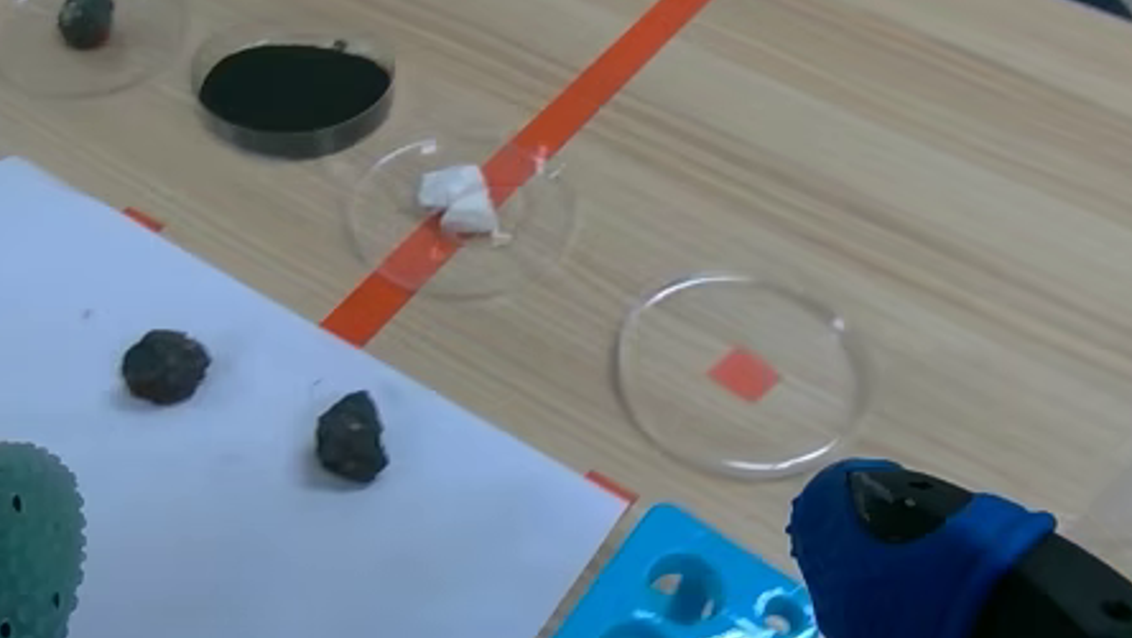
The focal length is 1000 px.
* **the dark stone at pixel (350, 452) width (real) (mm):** 21
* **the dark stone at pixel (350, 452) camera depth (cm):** 33
